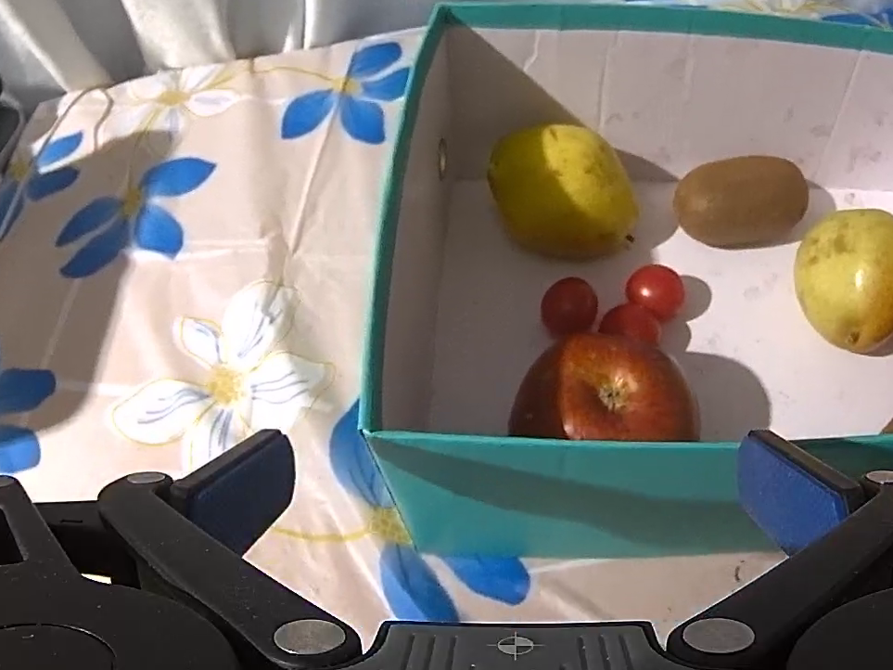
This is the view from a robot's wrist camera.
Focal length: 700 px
**Question:** If a push sent the red apple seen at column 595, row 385 sliding away from the kiwi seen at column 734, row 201, which direction would it head from the camera's viewpoint, right or left?
**Answer:** Left

**Question:** Seen from the camera, does reaching the kiwi from its left put the hand between the red apple and the kiwi?
**Answer:** Yes

